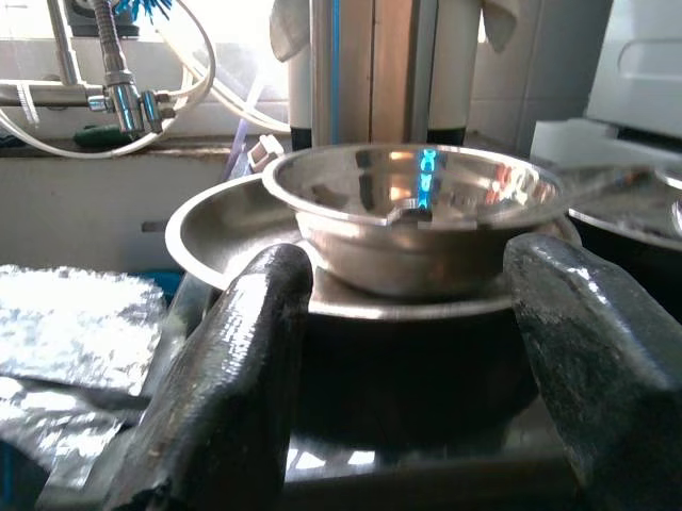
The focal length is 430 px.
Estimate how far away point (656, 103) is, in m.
0.39
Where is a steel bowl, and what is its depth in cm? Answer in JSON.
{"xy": [389, 210], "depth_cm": 23.3}
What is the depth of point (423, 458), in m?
0.12
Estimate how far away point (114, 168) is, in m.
0.55
